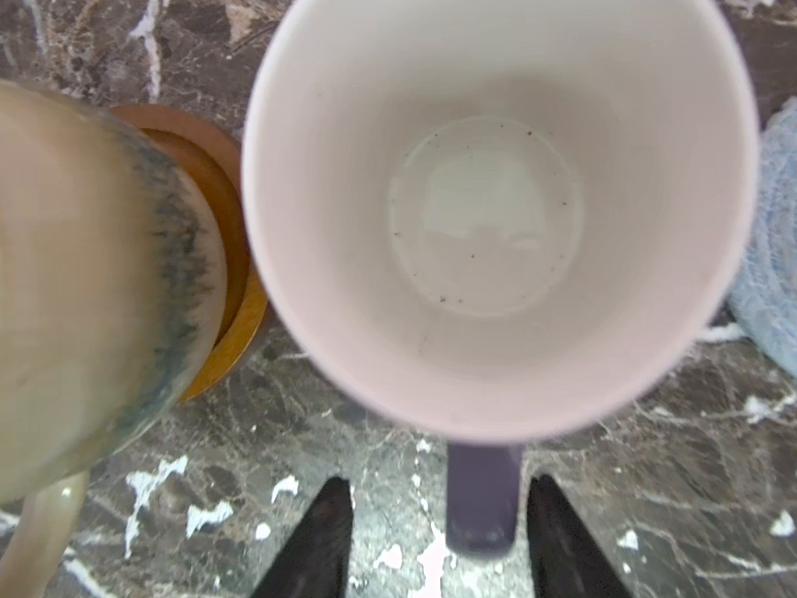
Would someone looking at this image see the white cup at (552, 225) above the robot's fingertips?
yes

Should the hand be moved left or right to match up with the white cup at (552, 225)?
right

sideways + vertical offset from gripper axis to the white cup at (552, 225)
right by 0.04 metres, up by 0.02 metres

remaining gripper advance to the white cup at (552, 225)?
about 0.08 metres

